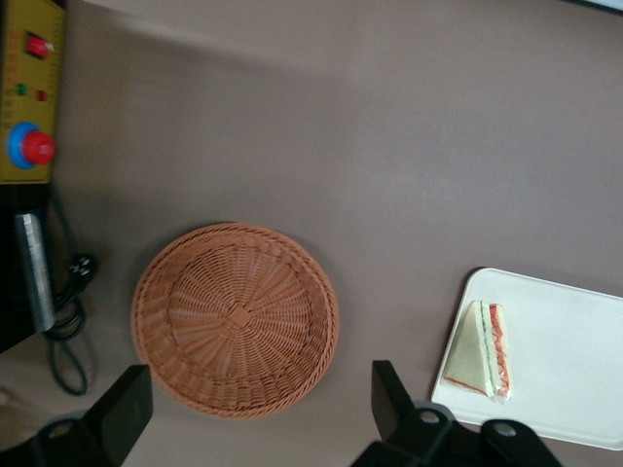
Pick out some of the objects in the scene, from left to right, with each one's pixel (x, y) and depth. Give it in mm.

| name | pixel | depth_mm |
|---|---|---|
| yellow control box | [31, 43] | 443 |
| black power cable | [70, 314] | 573 |
| round wicker basket | [232, 320] | 575 |
| wrapped sandwich | [476, 360] | 597 |
| white rectangular tray | [566, 354] | 628 |

